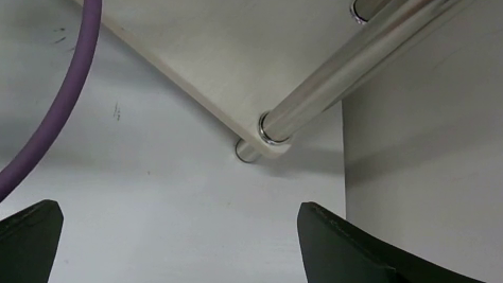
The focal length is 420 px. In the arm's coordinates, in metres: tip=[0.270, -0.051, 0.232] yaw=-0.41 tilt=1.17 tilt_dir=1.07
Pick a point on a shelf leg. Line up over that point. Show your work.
Shelf leg: at (318, 102)
Where the gripper would land: (133, 252)
Offset right in the picture ≈ 0.104 m
Offset up in the picture ≈ 0.087 m
Picture right, in the arm's axes = (cos(yaw), sin(yaw)) = (cos(-0.41), sin(-0.41)) = (0.917, -0.399)
Picture up, in the arm's axes = (-sin(yaw), cos(yaw)) = (0.399, 0.917)
Move = offset right × picture right + offset up × picture up = 0.104 × (0.917, -0.399) + 0.087 × (0.399, 0.917) = (0.130, 0.038) m
Target = tip + move = (0.270, -0.051) + (0.130, 0.038) = (0.400, -0.013) m
Distance to move = √(0.130² + 0.038²) = 0.135 m
Lined up to begin with (within 0.02 m)? 0.135 ≥ 0.02, so no
